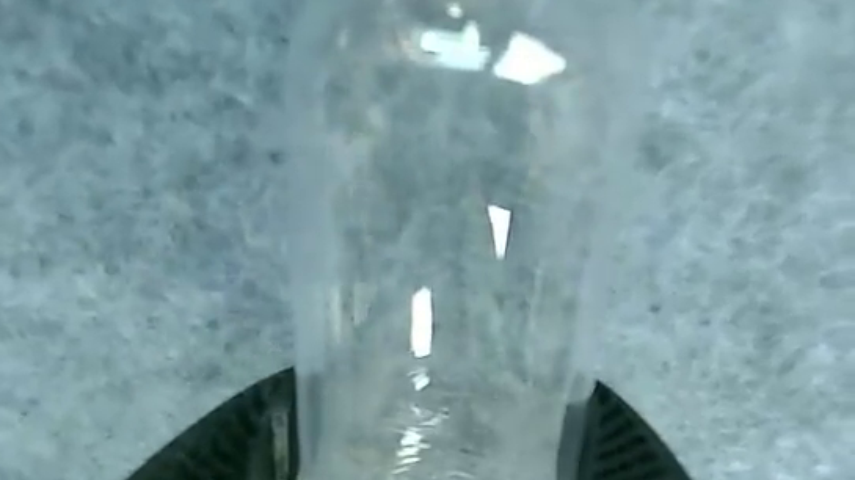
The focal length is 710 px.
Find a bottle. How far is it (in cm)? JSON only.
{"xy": [458, 72], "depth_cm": 9.8}
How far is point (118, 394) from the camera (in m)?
0.133
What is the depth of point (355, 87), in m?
0.100
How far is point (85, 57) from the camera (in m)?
0.105
